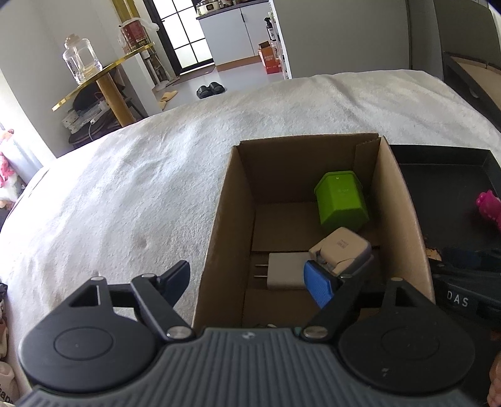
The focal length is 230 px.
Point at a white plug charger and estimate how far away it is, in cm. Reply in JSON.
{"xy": [285, 271], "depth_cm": 20.0}
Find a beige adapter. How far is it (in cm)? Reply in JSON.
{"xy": [340, 250], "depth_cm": 17.0}
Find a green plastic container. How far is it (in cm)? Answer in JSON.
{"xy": [341, 200], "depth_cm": 19.6}
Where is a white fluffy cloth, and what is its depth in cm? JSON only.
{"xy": [141, 188], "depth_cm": 39.9}
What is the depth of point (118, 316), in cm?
6.0
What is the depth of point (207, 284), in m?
0.14
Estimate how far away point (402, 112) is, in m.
0.35
